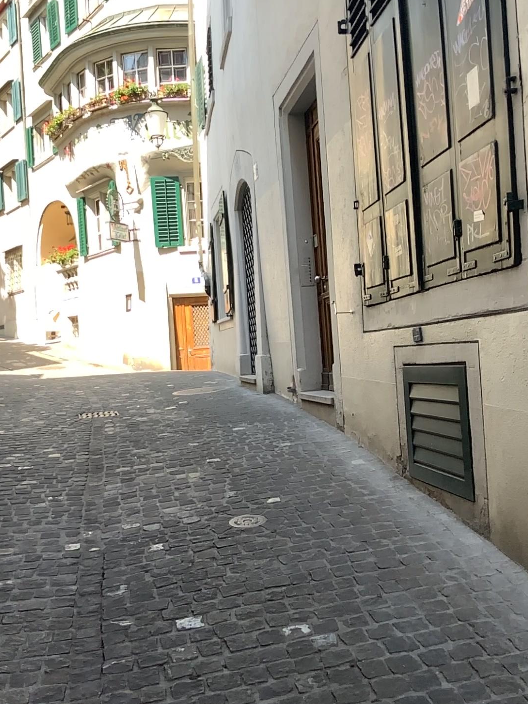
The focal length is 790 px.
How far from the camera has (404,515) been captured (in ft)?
12.6

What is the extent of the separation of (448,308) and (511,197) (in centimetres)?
83

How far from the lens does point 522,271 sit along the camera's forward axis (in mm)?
2934

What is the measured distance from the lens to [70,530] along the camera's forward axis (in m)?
4.00

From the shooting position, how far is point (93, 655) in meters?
2.69

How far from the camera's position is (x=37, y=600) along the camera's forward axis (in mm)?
3151

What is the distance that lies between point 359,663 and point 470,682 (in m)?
0.35

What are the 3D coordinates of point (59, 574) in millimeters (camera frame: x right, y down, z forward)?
(-878, 960, 3412)

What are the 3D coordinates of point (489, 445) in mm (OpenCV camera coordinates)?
(960, 397, 3334)

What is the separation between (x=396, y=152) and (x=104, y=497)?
8.26 feet

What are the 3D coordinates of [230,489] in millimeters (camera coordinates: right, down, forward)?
(-192, 783, 4485)

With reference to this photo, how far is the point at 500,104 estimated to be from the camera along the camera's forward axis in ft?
9.78

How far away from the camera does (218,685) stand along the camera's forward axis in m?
2.44

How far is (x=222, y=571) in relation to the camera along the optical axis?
3.34 m

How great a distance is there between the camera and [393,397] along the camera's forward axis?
4628 millimetres

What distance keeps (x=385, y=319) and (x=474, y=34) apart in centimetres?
182
